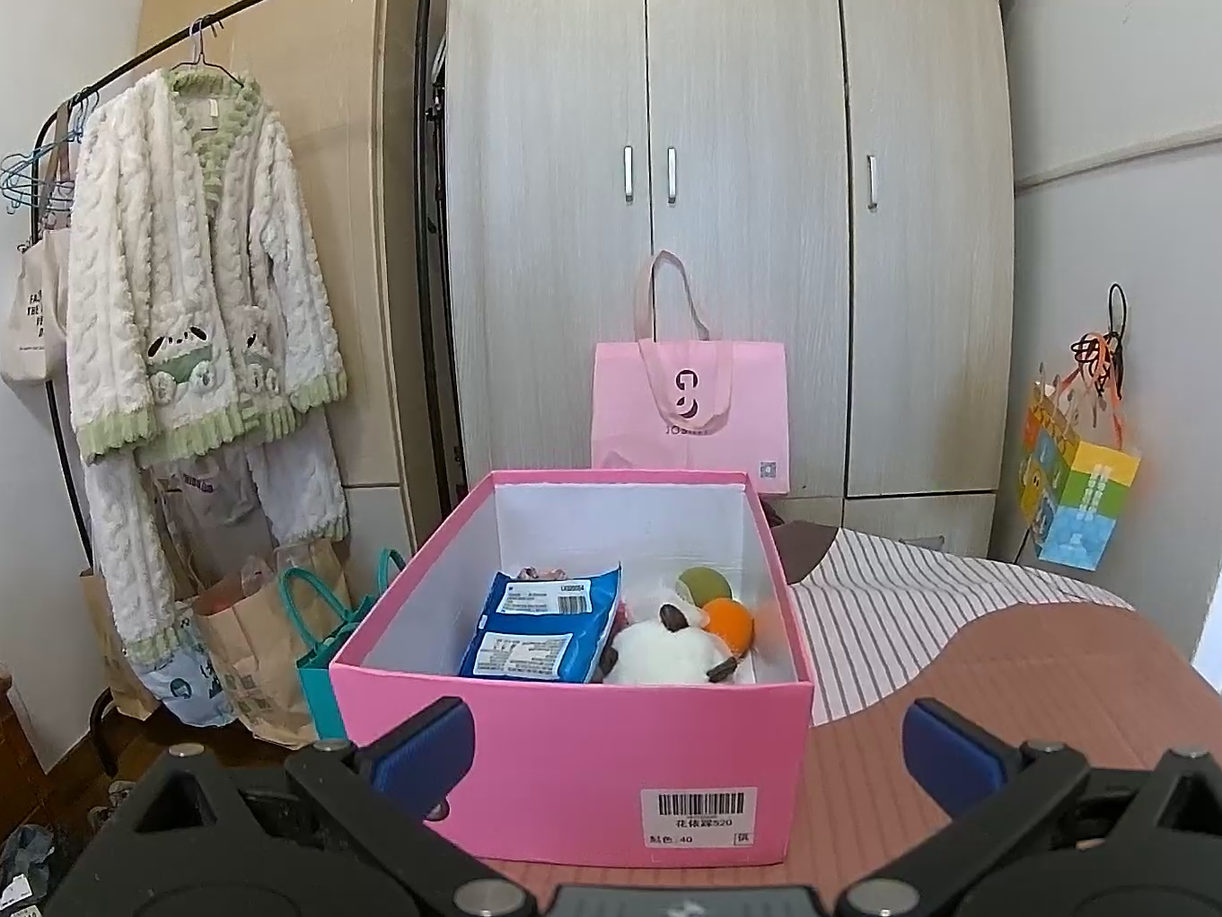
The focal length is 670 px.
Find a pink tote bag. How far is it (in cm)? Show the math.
Position in the image: (707, 404)
Edge pixels: (594, 368), (785, 374)
Size in the image = sqrt((785 - 594)**2 + (374 - 368)**2) = 191 px
Physical size ~ 27.3 cm
Distance = focal length * physical size / size in the image = 670 * 27.3 / 191 = 95.8 cm
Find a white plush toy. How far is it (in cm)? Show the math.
Position in the image: (666, 651)
Edge pixels: (609, 644), (725, 644)
Size in the image = 725 - 609 = 116 px
Physical size ~ 6.0 cm
Distance = focal length * physical size / size in the image = 670 * 6.0 / 116 = 34.7 cm
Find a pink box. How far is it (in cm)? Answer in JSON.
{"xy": [567, 780], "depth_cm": 23.7}
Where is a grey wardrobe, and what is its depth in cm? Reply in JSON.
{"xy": [821, 161], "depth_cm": 90.1}
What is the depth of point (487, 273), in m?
0.923
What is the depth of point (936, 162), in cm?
89.8
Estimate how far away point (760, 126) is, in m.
0.881
